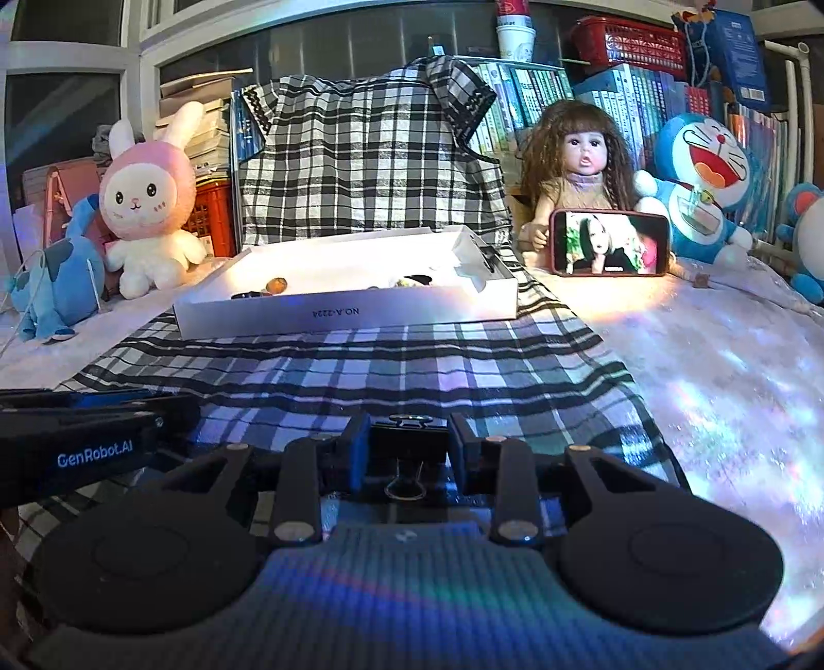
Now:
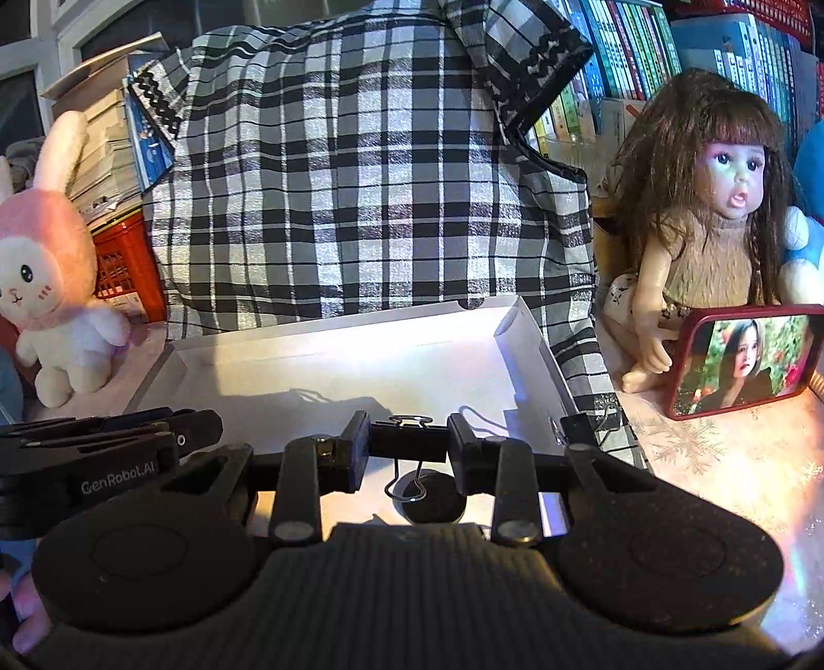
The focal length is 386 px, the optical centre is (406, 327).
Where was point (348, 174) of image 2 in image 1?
[372, 163]
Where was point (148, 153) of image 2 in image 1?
[242, 142]
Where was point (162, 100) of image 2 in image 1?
[261, 110]
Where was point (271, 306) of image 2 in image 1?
[320, 231]
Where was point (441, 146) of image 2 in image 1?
[423, 150]
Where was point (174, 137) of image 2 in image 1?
[266, 133]
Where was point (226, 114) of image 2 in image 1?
[303, 124]
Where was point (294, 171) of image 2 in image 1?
[341, 159]
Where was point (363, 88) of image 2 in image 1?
[384, 118]
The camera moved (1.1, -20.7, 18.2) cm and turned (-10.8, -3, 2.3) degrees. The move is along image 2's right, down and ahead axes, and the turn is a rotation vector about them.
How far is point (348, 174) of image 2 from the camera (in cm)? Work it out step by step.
Same point in image 1: (372, 163)
Lens distortion: too large to triangulate
Estimated depth: about 28.2 cm
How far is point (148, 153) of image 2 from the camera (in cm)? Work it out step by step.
Same point in image 1: (242, 142)
Lens distortion: too large to triangulate
Estimated depth: about 30.1 cm
